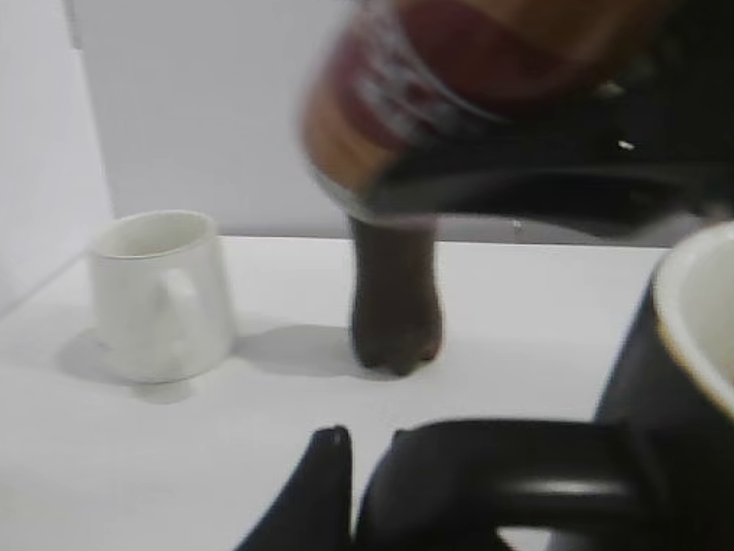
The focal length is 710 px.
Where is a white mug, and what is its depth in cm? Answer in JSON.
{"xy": [165, 294], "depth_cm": 42.6}
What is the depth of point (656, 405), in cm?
7.7
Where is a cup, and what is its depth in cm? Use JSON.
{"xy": [713, 457], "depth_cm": 6.9}
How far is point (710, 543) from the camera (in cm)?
7.0
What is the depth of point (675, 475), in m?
0.07
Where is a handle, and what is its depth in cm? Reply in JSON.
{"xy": [539, 473], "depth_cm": 7.2}
